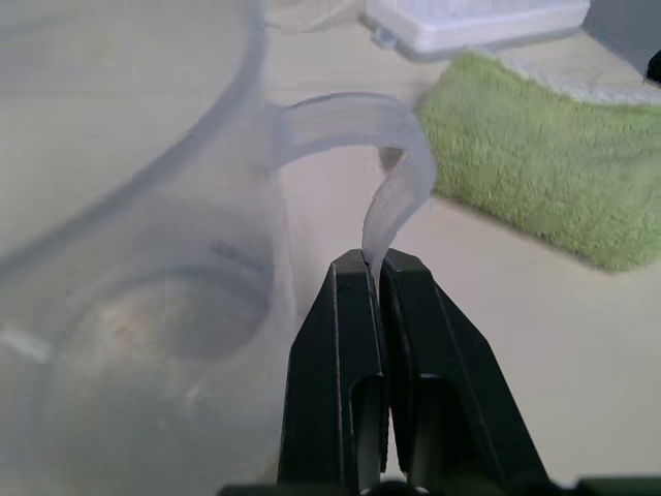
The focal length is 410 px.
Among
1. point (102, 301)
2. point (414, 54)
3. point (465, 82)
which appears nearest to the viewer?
point (102, 301)

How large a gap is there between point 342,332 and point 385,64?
29.6cm

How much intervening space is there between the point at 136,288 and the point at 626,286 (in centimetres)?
21.4

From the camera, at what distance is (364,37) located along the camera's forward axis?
0.340 metres

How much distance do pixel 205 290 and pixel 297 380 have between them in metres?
0.105

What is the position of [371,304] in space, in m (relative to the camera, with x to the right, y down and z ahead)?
(0.008, 0.010, 0.070)

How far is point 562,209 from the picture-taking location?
182 mm

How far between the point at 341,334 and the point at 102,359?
111 mm

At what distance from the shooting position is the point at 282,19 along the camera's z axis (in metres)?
0.347

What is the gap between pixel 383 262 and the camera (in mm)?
82

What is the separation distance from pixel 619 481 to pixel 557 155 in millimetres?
179

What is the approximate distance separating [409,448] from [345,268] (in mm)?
33

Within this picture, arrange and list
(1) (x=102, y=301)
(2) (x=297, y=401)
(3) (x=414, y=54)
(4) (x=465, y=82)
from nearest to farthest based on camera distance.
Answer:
(2) (x=297, y=401)
(1) (x=102, y=301)
(4) (x=465, y=82)
(3) (x=414, y=54)

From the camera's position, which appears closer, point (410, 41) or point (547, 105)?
point (547, 105)

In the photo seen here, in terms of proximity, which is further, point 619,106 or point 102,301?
point 619,106

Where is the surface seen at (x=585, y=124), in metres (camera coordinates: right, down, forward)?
(0.138, -0.065, 0.214)

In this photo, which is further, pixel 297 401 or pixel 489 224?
pixel 489 224

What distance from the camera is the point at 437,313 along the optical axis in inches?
2.67

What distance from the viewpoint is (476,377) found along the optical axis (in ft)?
0.198

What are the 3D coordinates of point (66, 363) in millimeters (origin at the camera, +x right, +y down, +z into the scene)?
(-88, 40, 138)

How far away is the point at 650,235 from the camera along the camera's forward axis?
171 mm

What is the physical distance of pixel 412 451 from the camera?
0.065 metres

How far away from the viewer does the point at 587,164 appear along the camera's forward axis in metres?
0.192
